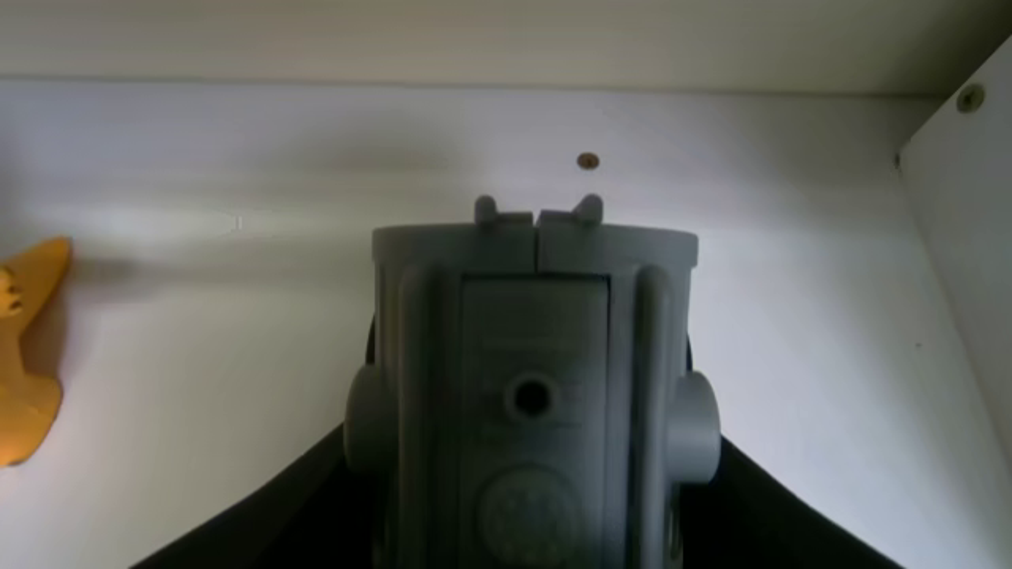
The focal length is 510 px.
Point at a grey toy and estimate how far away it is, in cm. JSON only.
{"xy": [532, 421], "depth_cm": 6.4}
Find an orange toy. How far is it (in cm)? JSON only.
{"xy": [33, 271], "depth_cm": 15.5}
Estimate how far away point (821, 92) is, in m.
0.181
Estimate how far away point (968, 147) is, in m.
0.148
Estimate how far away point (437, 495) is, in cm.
6.5
